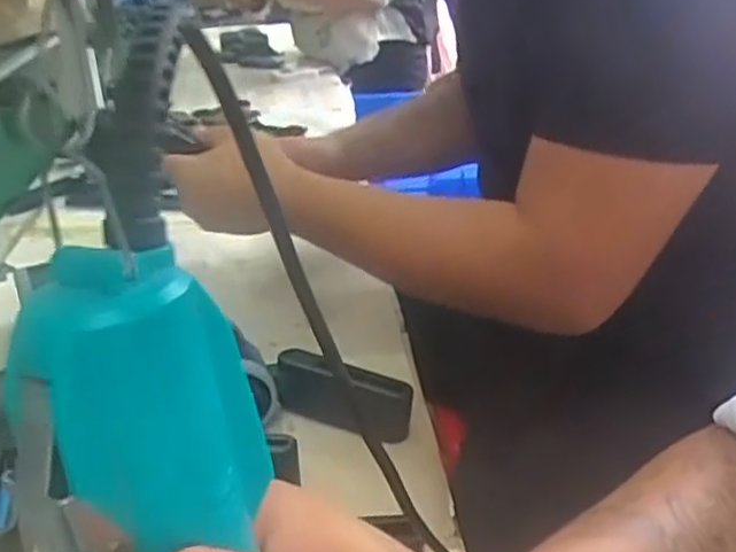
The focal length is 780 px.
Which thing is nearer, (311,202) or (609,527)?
(609,527)

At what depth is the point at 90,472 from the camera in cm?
14.5

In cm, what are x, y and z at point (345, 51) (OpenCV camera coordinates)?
(-5.0, -49.2, 173.3)

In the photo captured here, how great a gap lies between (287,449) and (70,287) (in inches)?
13.51

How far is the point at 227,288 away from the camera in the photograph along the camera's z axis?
80.2cm

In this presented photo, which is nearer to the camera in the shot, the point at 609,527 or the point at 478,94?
the point at 609,527

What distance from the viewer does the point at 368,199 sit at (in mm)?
618

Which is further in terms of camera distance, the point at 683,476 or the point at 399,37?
the point at 399,37

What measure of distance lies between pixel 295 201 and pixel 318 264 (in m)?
0.141

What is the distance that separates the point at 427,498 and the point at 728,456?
191mm

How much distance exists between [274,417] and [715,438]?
1.000 feet

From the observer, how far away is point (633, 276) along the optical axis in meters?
0.527

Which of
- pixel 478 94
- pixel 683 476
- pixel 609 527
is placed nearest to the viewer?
pixel 609 527

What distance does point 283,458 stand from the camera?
18.67 inches

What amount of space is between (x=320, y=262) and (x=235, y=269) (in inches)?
4.58

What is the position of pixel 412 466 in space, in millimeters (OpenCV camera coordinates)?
(30, 127, 518)

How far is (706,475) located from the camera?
0.347m

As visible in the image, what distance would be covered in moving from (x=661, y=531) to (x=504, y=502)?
0.330m

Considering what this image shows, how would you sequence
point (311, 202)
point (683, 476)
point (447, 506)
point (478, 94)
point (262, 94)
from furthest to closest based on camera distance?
point (262, 94) → point (478, 94) → point (311, 202) → point (447, 506) → point (683, 476)

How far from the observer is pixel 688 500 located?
33.1 cm

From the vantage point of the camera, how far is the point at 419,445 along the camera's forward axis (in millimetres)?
537

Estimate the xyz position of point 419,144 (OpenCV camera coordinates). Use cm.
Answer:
(5.6, -14.3, 85.7)

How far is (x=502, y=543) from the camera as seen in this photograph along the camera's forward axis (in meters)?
0.630
